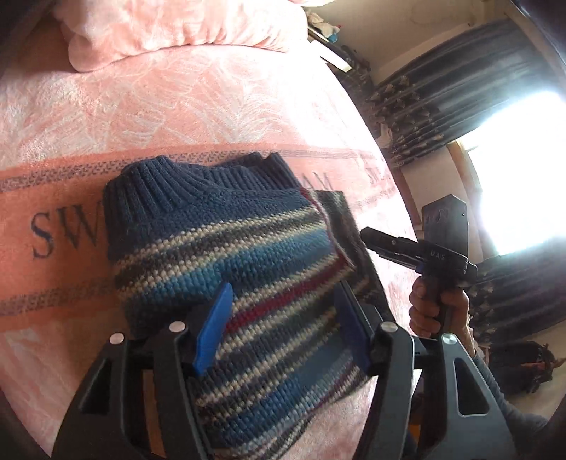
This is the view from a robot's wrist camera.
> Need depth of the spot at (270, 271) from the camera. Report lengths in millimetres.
158 mm.
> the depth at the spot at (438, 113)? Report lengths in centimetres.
157 cm.
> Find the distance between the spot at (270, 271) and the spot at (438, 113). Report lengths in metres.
2.49 m.
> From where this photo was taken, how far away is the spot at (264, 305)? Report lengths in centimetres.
15 cm.
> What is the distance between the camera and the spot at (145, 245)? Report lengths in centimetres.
10 cm.
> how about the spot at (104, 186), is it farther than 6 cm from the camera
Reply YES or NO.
YES.
